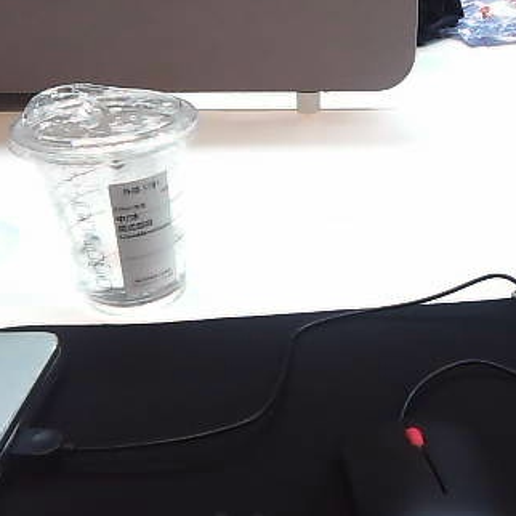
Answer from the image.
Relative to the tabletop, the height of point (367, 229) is 0.000 meters.
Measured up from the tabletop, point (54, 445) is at 0.015 meters.
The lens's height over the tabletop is 0.225 meters.
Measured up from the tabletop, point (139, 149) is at 0.100 meters.
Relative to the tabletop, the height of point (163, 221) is 0.056 meters.
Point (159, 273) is 0.025 meters above the tabletop.
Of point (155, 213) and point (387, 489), point (155, 213) is higher.
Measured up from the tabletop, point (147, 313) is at 0.000 meters.
